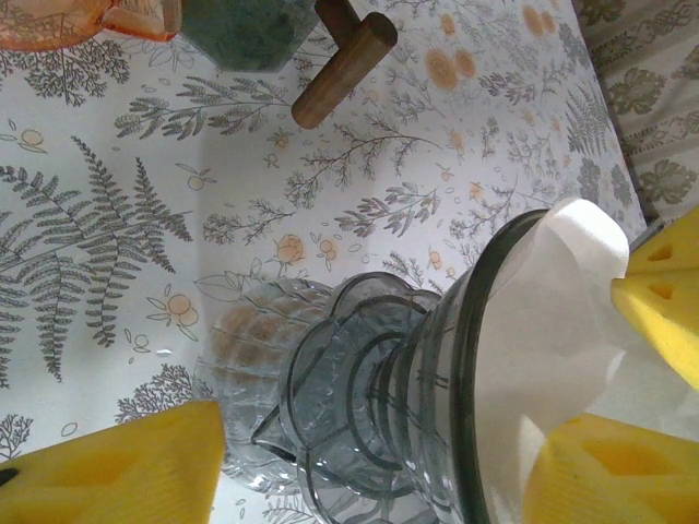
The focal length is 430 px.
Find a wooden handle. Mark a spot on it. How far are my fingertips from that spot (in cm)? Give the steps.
Where the fingertips would meet: at (361, 418), depth: about 9.4 cm
Wooden handle: at (375, 37), depth: about 20.1 cm
Ahead = object depth - fingertip depth = 20.1 - 9.4 = 10.7 cm
Right of the fingertips: about 0.9 cm
Down from the fingertips: about -14.1 cm
Straight-line distance = sqrt(ahead^2 + right^2 + down^2) = sqrt(10.7^2 + 0.9^2 + (-14.1)^2) = 17.7 cm
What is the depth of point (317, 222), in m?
0.275
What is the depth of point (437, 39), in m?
0.386
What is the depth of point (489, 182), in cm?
39.5
